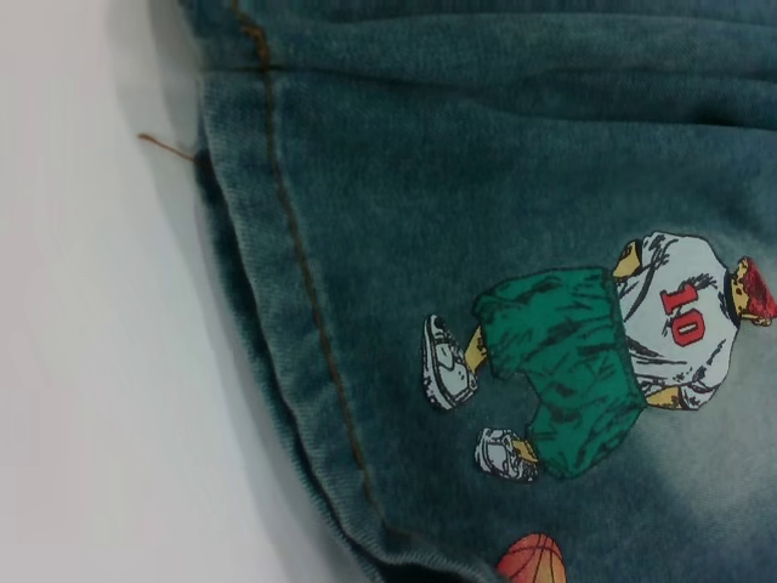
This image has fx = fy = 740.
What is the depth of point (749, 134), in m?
0.273
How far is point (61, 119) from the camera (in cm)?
15.5
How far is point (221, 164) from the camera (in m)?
0.167
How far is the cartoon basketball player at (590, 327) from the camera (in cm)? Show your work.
Physical size ≈ 5.4 cm
Endpoints: (564, 270), (634, 421)
Apparent size = √((634 − 564)² + (421 − 270)²) = 166 px
Distance = focal length × physical size / apparent size = 740 × 5.4 / 166 = 24.1 cm
